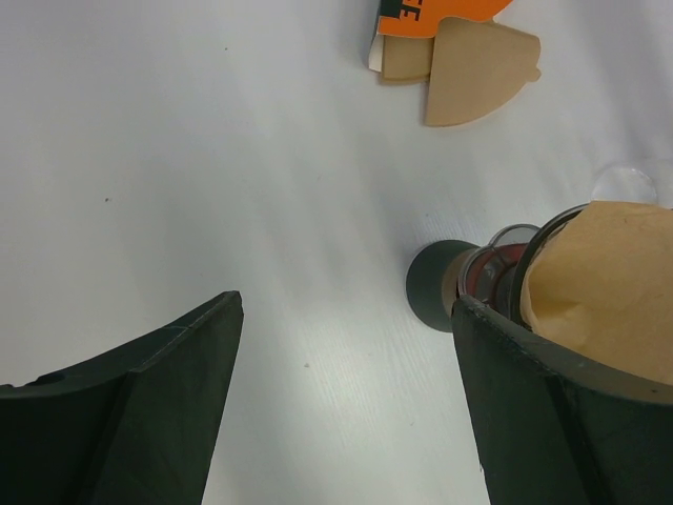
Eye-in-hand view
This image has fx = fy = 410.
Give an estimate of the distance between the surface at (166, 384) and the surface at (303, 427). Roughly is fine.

33 cm

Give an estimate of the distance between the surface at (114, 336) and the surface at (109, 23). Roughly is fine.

29 cm

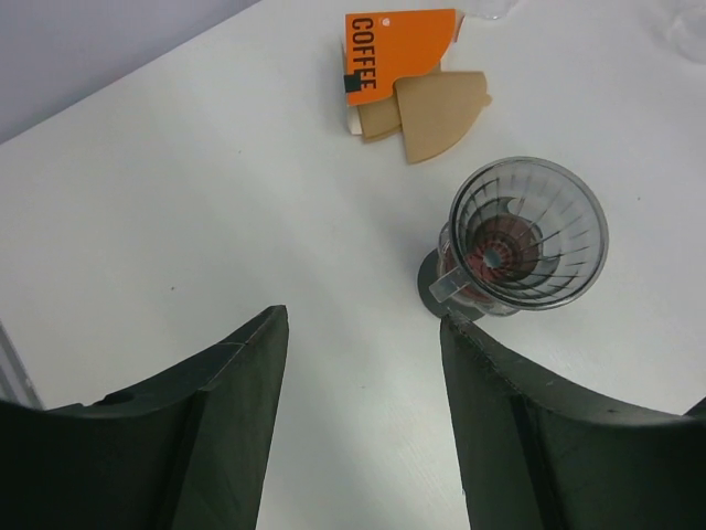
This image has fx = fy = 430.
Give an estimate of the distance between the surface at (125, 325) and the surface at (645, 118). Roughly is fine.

67 cm

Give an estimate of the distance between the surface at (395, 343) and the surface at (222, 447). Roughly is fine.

39 cm

